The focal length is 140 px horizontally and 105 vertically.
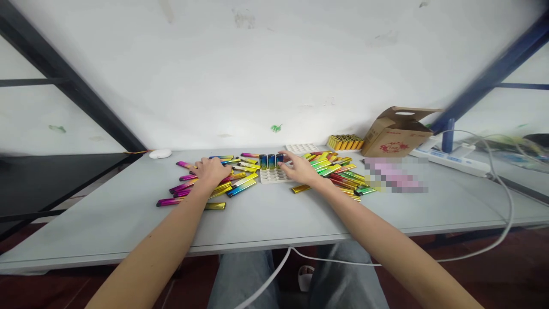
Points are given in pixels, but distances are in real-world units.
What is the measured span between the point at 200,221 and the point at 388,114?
64.3 centimetres

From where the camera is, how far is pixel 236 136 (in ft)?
1.71

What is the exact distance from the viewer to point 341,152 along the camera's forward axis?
514 millimetres

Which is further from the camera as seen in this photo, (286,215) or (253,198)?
(253,198)

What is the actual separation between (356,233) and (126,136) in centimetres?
76.6

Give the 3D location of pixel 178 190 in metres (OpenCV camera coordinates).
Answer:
(-0.247, 0.118, 0.343)

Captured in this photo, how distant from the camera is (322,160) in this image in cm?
44.5

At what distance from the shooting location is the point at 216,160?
0.38m

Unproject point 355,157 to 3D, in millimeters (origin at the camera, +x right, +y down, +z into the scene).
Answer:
(284, 11, 498)

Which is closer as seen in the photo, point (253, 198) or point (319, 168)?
point (253, 198)

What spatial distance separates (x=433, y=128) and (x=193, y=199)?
0.89 meters

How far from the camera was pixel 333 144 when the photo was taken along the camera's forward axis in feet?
1.73

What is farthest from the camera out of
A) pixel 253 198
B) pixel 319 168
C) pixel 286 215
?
pixel 319 168

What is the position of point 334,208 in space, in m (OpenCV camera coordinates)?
(0.116, 0.144, 0.278)

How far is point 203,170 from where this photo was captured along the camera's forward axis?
349 mm

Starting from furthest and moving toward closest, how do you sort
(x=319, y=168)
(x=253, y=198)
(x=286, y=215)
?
1. (x=319, y=168)
2. (x=253, y=198)
3. (x=286, y=215)

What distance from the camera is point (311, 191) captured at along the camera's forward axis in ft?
1.15

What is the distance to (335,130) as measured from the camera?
54.4cm

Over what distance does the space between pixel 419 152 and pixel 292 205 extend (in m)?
0.54

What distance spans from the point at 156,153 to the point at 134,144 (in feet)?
0.40

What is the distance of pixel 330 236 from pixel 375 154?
15.73 inches

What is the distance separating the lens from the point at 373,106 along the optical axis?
48.3cm
